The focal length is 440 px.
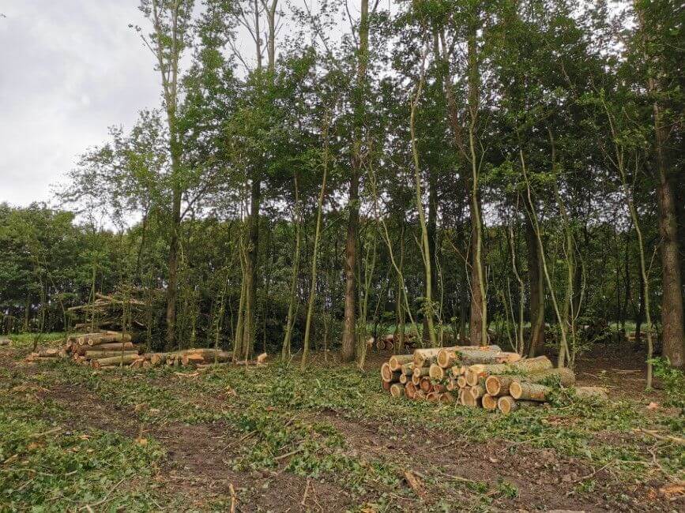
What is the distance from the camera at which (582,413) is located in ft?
23.5

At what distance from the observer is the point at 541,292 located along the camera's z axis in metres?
13.8

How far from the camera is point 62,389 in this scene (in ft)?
32.0

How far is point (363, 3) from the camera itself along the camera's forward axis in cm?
1491

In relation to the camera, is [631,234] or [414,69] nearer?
[414,69]

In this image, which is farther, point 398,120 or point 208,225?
point 208,225

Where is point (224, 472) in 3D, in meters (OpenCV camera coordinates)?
(-1.32, 2.43, 4.93)

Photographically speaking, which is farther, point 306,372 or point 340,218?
point 340,218

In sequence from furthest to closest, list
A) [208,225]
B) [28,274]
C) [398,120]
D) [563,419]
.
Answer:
[28,274], [208,225], [398,120], [563,419]

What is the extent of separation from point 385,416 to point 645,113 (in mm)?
9791

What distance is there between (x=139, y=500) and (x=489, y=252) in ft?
53.6

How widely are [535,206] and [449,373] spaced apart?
7899mm

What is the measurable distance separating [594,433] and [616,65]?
31.9 ft

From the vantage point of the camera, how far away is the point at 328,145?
12.9m

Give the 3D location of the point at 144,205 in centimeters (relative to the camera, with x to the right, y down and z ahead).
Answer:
(-649, -167, 1435)

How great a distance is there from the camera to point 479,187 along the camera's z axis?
537 inches

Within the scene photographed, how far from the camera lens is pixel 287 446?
5602mm

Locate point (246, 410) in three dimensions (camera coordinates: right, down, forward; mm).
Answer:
(-1627, 2607, 7402)

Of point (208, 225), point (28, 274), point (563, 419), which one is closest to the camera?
point (563, 419)

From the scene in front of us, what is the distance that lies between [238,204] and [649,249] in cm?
1601

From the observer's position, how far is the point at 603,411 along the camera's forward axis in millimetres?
7180

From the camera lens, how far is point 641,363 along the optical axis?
48.9 feet

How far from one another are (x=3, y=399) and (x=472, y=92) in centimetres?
1305
